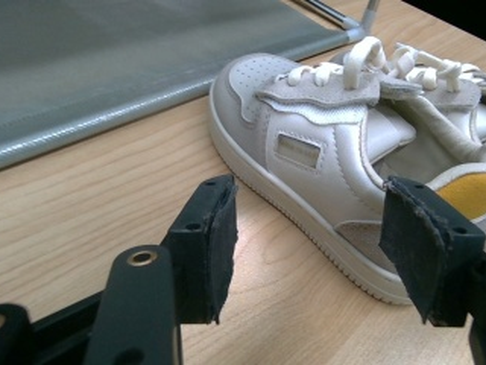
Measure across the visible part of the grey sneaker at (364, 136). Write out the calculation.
Real size ≈ 8.1 cm
Edge pixels: (290, 218), (413, 83)
Size in pixels = sqrt((413 - 290)^2 + (218 - 83)^2) = 183 px
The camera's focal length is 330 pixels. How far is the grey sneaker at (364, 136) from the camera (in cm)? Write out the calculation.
Distance from the camera = focal length * real size / size in pixels = 330 * 8.1 / 183 = 14.6 cm
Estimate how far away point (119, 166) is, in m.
0.17
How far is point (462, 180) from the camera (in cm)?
10.8
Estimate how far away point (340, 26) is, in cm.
33.0
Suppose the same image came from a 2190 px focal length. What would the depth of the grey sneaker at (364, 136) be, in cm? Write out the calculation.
Distance from the camera = focal length * real size / size in pixels = 2190 * 8.1 / 183 = 96.9 cm
